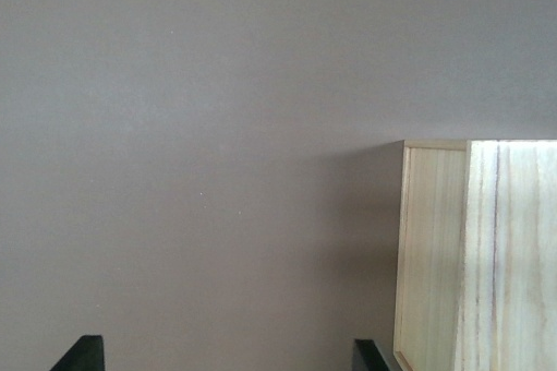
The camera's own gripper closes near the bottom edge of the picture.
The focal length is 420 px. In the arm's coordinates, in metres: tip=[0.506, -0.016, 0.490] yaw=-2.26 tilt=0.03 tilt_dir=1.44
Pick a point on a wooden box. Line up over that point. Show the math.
Wooden box: at (497, 319)
Where the gripper would land: (257, 210)
Offset right in the picture ≈ 0.265 m
Offset up in the picture ≈ -0.098 m
Picture right, in the arm's axes = (cos(yaw), sin(yaw)) = (cos(-2.26), sin(-2.26)) = (-0.636, -0.772)
Picture up, in the arm's axes = (-sin(yaw), cos(yaw)) = (0.772, -0.636)
Move = offset right × picture right + offset up × picture up = 0.265 × (-0.636, -0.772) + (-0.098) × (0.772, -0.636) = (-0.244, -0.142) m
Goal = tip + move = (0.506, -0.016) + (-0.244, -0.142) = (0.262, -0.158) m
Distance to move = √((-0.244)² + (-0.142)²) = 0.282 m
Lined up already (within 0.02 m)? 0.282 ≥ 0.02, so no
